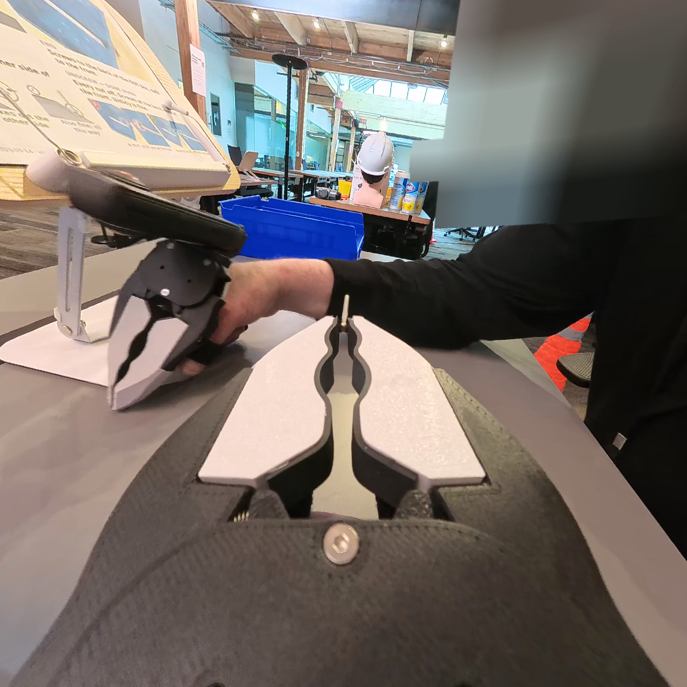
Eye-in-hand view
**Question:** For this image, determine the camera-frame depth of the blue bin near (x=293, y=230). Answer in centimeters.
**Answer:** I'd estimate 58.2 cm.

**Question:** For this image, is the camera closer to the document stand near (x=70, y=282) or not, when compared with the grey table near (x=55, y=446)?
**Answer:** no

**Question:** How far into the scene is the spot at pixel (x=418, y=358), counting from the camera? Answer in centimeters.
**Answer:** Around 9.9 cm.

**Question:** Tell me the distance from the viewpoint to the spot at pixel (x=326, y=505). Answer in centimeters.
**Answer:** Roughly 19.9 cm.

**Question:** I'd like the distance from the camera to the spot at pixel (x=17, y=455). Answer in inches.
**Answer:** Approximately 7.7 in.

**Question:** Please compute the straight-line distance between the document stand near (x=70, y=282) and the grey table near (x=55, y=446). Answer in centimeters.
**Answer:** 14.3 cm or so.

